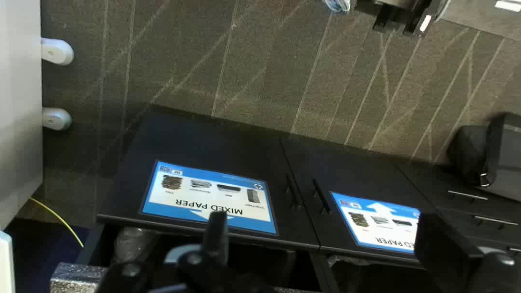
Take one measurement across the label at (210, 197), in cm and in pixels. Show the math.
Physical size ≈ 27.9 cm
Endpoints: (150, 187), (271, 208)
Size in pixels = √((271 − 150)² + (208 − 187)²) = 123 px
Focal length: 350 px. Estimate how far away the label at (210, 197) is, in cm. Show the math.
Distance = focal length × physical size ÷ size in pixels = 350 × 27.9 ÷ 123 = 79.4 cm
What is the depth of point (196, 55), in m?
1.202
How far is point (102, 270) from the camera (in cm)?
53.5
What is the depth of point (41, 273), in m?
1.273
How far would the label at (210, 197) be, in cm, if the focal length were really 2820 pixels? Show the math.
Distance = focal length × physical size ÷ size in pixels = 2820 × 27.9 ÷ 123 = 639.7 cm
